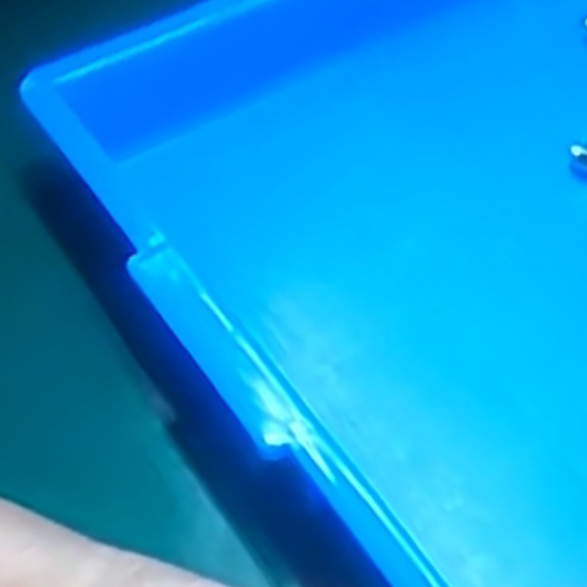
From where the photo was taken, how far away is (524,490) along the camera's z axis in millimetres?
371

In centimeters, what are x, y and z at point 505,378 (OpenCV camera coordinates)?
(7.1, 2.8, 40.5)

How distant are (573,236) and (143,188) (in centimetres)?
16.3

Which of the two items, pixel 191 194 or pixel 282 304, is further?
pixel 191 194

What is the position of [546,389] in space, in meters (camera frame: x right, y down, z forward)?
(0.084, 0.032, 0.399)

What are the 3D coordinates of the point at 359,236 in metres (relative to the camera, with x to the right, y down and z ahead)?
(0.024, -0.021, 0.451)

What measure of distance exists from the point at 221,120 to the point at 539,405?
0.181m

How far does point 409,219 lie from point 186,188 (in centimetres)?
8.7

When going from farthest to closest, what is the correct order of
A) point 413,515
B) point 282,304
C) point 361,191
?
point 361,191 → point 282,304 → point 413,515

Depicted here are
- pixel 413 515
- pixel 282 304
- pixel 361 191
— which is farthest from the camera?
pixel 361 191

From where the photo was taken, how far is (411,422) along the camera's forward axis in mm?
393

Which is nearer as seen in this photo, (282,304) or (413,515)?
(413,515)

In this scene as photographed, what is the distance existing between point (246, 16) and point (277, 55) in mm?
25

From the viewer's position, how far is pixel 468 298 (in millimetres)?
430

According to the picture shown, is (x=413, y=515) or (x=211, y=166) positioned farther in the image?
(x=211, y=166)

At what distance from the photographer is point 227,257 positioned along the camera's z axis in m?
0.443

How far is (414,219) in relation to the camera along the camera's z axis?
1.498 ft

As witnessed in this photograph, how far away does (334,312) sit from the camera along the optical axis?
42.5 centimetres

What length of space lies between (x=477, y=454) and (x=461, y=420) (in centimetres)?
1.5

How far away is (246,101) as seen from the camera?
498 millimetres

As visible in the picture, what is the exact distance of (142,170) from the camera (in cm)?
48.5

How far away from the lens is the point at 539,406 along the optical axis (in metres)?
0.394

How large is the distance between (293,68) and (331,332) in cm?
13.2
